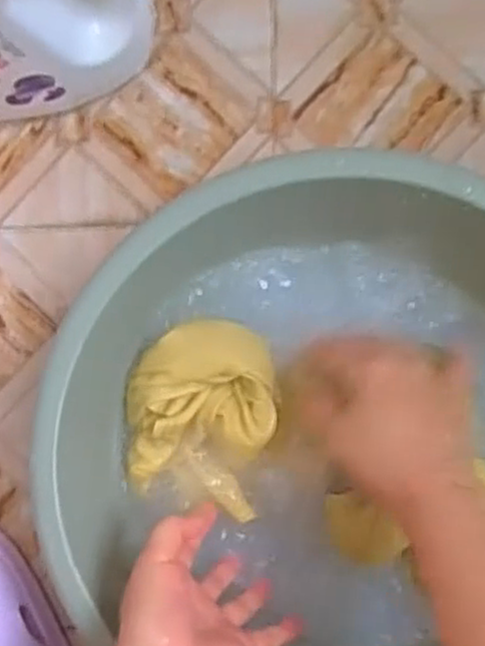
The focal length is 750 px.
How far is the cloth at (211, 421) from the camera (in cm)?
48.9
